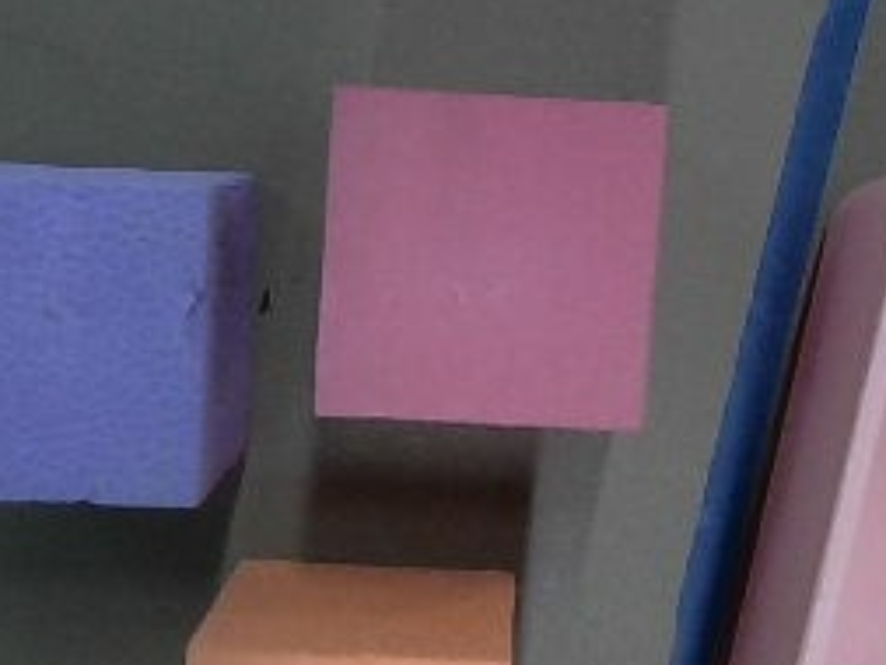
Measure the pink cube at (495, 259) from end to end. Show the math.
Physical span ≈ 5.8 cm
Edges: (327, 249), (652, 270)
Apparent span = sqrt((652 - 327)^2 + (270 - 249)^2) = 326 px
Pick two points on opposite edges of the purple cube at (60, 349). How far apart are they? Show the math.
Physical span ≈ 5.8 cm
Edges: (56, 499), (65, 170)
Apparent span = sqrt((65 - 56)^2 + (499 - 170)^2) = 329 px
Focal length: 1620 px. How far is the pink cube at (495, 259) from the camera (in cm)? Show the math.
Distance = focal length * physical span / apparent span = 1620 * 5.8 / 326 = 28.8 cm
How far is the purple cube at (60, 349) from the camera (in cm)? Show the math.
Distance = focal length * physical span / apparent span = 1620 * 5.8 / 329 = 28.6 cm
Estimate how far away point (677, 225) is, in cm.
35.1
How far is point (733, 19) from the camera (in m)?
0.348
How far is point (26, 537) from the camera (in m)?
0.347
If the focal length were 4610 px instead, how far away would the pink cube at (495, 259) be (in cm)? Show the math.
Distance = focal length * physical span / apparent span = 4610 * 5.8 / 326 = 82.0 cm
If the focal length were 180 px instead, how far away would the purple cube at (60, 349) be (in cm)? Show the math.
Distance = focal length * physical span / apparent span = 180 * 5.8 / 329 = 3.2 cm
